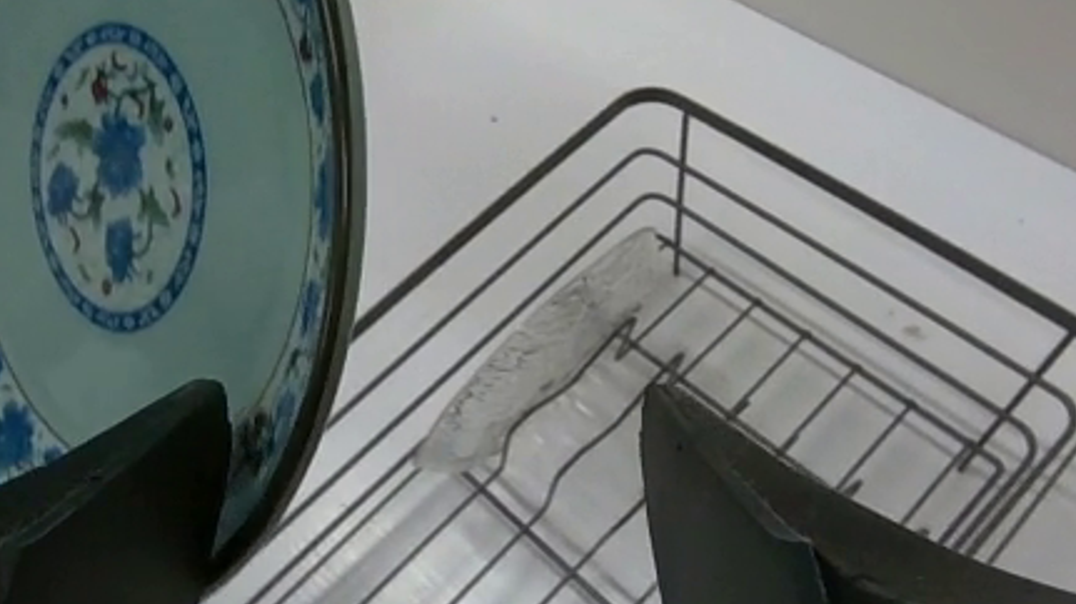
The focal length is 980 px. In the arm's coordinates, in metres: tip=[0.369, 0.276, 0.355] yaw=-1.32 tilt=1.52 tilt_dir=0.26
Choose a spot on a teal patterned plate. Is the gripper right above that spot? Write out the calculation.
Teal patterned plate: at (111, 205)
Where the gripper would land: (430, 405)
Offset right in the image ≈ -0.057 m
Offset up in the image ≈ 0.039 m
Image right, in the arm's axes = (cos(yaw), sin(yaw)) = (cos(-1.32), sin(-1.32)) = (0.248, -0.969)
Image up, in the arm's axes = (-sin(yaw), cos(yaw)) = (0.969, 0.248)
Move = offset right × image right + offset up × image up = -0.057 × (0.248, -0.969) + 0.039 × (0.969, 0.248) = (0.024, 0.065) m
New position = tip + move = (0.369, 0.276) + (0.024, 0.065) = (0.393, 0.341) m
Distance to move = √(0.024² + 0.065²) = 0.069 m
Lined up (within 0.02 m)? 0.069 ≥ 0.02, so no
